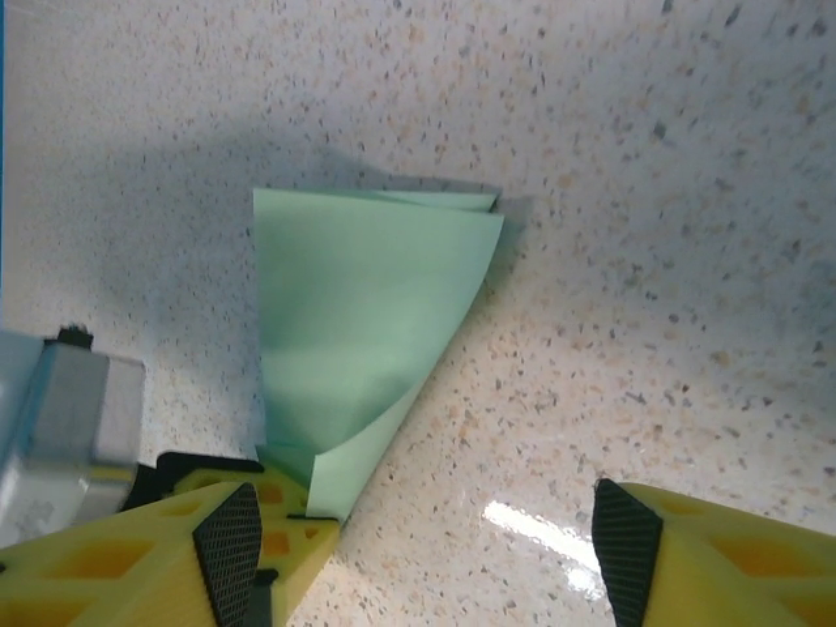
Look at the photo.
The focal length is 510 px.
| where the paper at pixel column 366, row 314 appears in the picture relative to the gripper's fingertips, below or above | above |
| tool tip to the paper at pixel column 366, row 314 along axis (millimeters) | 104 |
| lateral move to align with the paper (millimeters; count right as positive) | -22 |
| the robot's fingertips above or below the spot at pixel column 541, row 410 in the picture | below |
